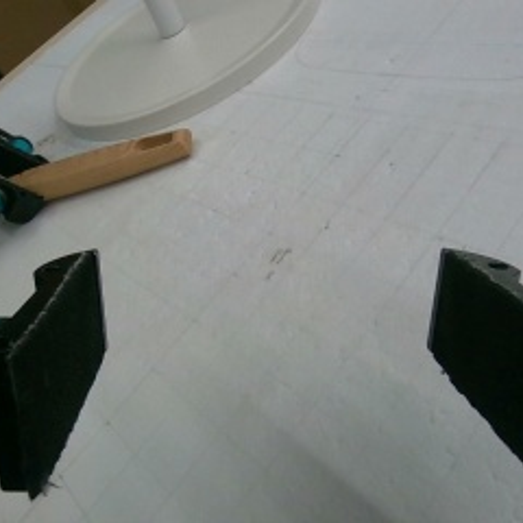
(1) Does the wooden handle have a width larger than 0.31 inches?
A) No
B) Yes
Solution: B)
